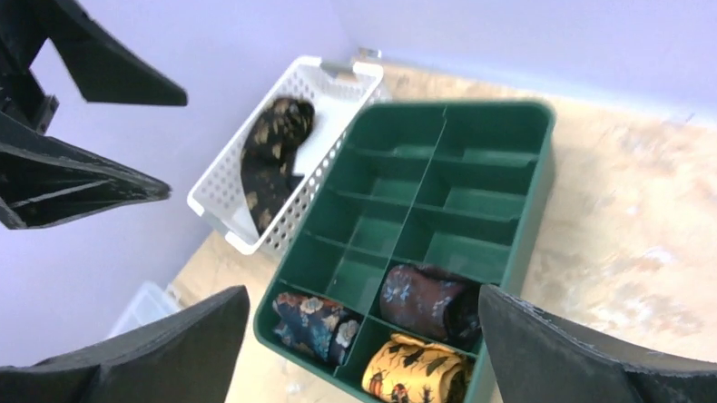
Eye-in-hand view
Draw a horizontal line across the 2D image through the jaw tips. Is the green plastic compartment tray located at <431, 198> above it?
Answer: yes
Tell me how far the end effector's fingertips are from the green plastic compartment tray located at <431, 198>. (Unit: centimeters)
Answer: 30 centimeters
